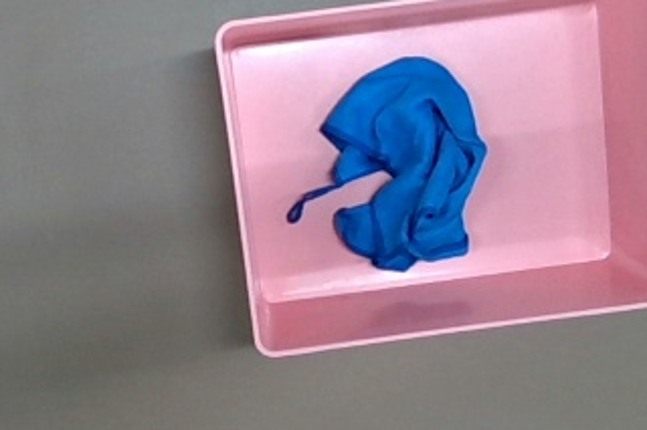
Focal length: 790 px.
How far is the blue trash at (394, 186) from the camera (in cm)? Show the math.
True span ≈ 16.5 cm
Edges: (367, 257), (442, 67)
Span in the image = sqrt((442 - 367)^2 + (257 - 67)^2) = 204 px
Distance from the camera = focal length * true span / span in the image = 790 * 16.5 / 204 = 63.9 cm
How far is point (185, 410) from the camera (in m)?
0.685
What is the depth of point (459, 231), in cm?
63.6
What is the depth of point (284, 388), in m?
0.682
